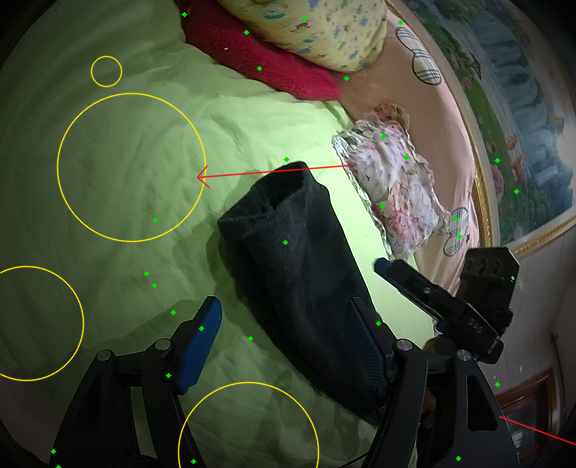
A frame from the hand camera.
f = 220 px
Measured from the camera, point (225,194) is 15.9 centimeters away.
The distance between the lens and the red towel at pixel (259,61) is 22.6 centimeters.
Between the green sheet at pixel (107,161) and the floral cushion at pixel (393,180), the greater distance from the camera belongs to the floral cushion.
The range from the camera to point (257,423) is 11.3 centimeters.
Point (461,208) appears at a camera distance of 58.6 centimeters.
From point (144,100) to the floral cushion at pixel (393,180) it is 56.0 centimeters.
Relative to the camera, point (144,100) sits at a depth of 10.7 centimeters.
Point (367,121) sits 53.2 centimeters from the camera.
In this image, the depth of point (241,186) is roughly 17.5 centimeters.
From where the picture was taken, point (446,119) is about 44.1 centimeters away.
